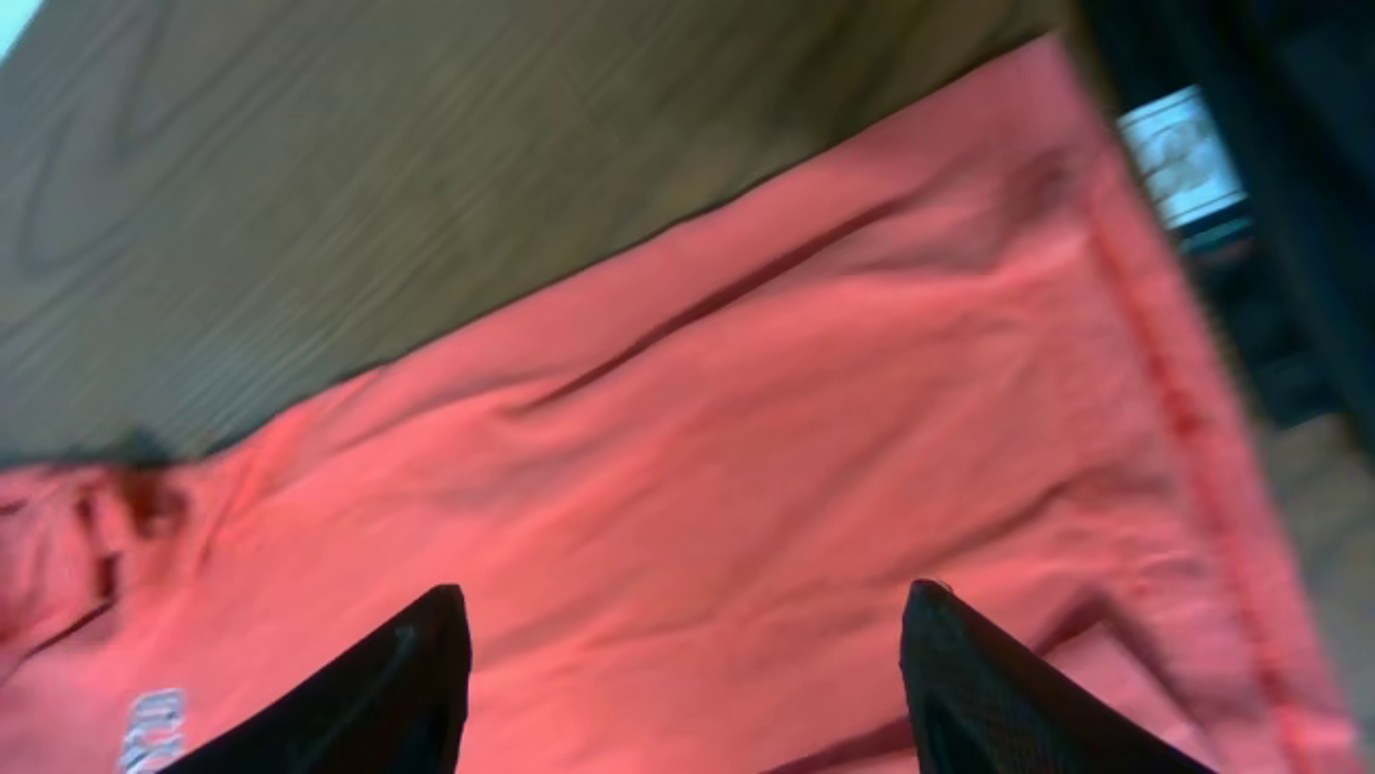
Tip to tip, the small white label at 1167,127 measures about 3.5 cm.
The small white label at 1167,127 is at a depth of 20.0 cm.
